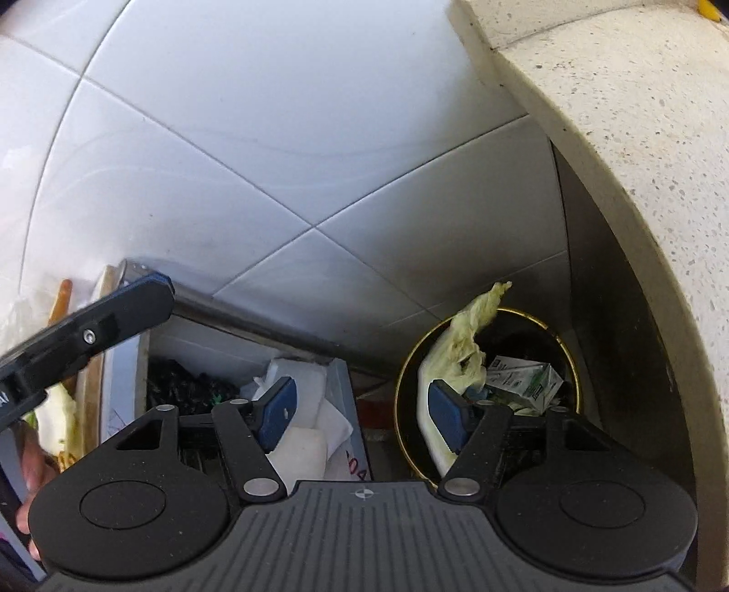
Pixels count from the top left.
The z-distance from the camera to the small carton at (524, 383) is 40.7 centimetres.
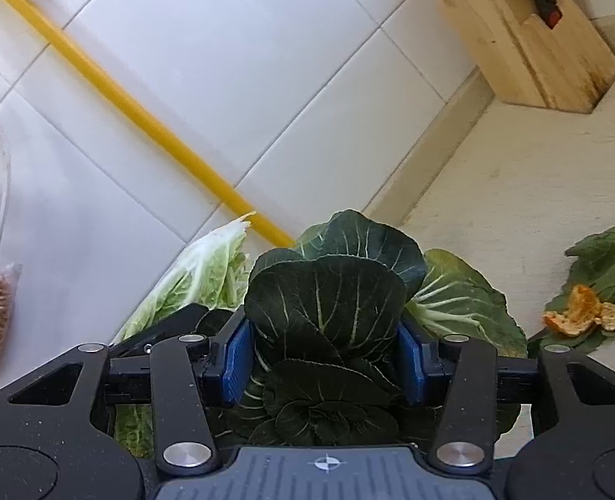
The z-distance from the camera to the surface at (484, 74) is 48.9 centimetres.
